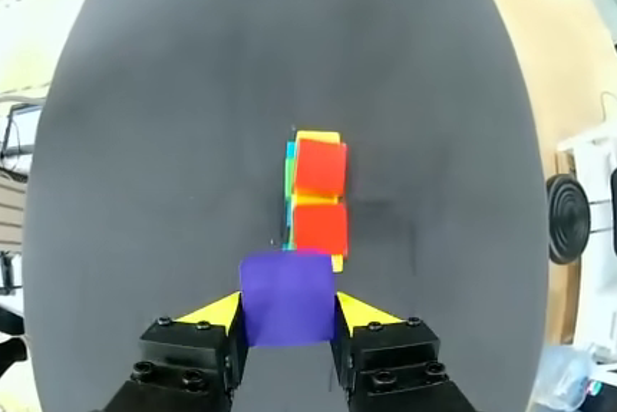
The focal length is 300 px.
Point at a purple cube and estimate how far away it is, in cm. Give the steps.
Position in the image: (287, 297)
Endpoints: (241, 298), (335, 298)
Apparent size = 335 - 241 = 94 px
Real size ~ 3.3 cm
Distance = focal length * real size / apparent size = 300 * 3.3 / 94 = 10.5 cm
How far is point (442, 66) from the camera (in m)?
0.331
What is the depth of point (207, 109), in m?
0.302
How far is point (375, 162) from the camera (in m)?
0.302
